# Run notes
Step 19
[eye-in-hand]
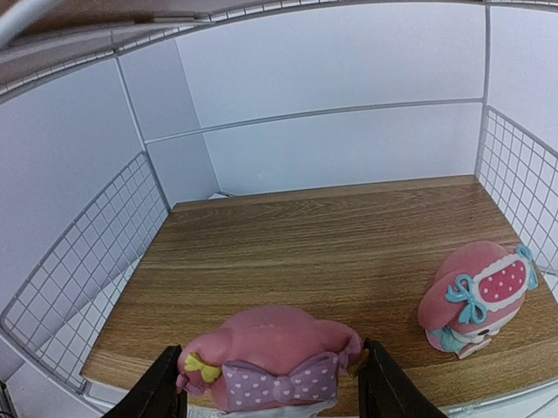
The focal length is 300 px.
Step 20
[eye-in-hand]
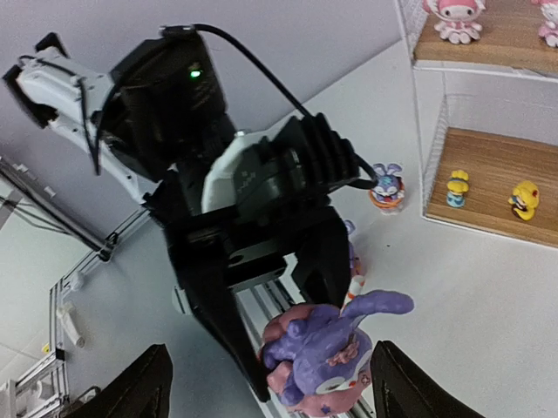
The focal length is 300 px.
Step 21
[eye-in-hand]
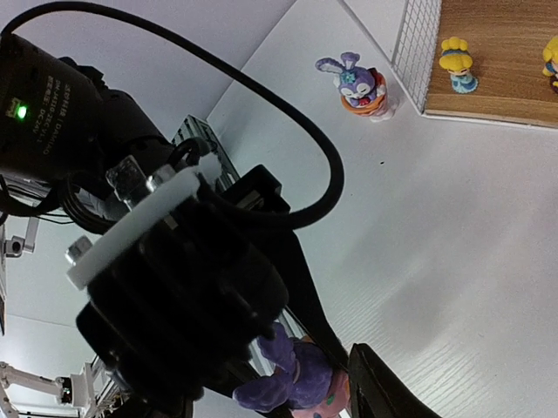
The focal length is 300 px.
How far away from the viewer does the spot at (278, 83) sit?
Roughly 18.4in
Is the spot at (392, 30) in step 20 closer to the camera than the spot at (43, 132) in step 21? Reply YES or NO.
NO
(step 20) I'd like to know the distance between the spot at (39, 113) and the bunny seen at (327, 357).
Roughly 17.3in
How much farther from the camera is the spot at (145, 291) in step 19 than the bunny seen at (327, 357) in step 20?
3.5in
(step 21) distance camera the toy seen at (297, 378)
Roughly 4.6in
